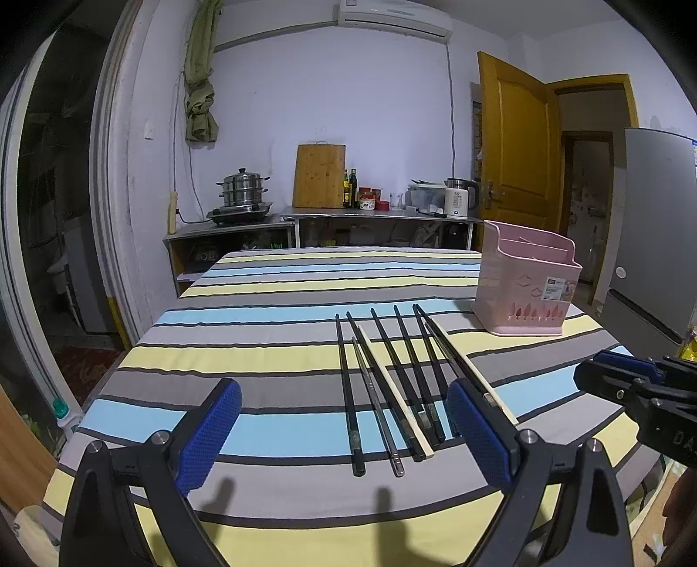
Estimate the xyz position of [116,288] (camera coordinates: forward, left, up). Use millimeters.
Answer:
(963, 1135, 83)

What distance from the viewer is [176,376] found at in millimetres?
239

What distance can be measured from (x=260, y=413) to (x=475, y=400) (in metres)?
0.18

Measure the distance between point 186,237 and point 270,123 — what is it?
948 millimetres

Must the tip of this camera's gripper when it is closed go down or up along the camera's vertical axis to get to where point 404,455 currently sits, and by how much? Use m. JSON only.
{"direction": "down", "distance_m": 0.077}

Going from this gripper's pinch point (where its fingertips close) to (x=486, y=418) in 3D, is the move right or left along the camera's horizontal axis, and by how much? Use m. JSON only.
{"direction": "right", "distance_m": 0.048}

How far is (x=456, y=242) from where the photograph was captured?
1.70m

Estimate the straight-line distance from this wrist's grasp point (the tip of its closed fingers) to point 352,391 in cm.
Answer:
11.6

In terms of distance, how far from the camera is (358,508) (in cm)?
13.5

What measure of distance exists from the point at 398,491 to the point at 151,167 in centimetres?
155.1

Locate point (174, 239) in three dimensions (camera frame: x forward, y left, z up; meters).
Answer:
(1.201, 0.923, 0.351)

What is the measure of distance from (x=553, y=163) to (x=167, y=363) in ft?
7.84

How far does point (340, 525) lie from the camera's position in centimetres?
12.3

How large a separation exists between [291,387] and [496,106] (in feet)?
6.36

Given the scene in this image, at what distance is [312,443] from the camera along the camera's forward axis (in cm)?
18.4

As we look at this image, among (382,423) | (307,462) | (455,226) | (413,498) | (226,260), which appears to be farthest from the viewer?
(455,226)

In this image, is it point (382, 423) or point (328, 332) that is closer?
point (382, 423)

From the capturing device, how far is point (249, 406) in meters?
0.21

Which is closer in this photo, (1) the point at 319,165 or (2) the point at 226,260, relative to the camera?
(2) the point at 226,260

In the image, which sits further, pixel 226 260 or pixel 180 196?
pixel 180 196

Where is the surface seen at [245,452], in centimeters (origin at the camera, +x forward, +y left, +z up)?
(17.1, 7.5, -11.1)

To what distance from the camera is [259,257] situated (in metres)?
0.65

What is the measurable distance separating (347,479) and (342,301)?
0.950 feet

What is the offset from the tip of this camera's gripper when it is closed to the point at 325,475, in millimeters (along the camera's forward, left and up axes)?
(28, 14, -83)

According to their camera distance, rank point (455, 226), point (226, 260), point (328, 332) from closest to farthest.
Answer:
point (328, 332) → point (226, 260) → point (455, 226)

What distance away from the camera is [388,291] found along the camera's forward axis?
449 millimetres

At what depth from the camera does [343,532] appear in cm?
11.9
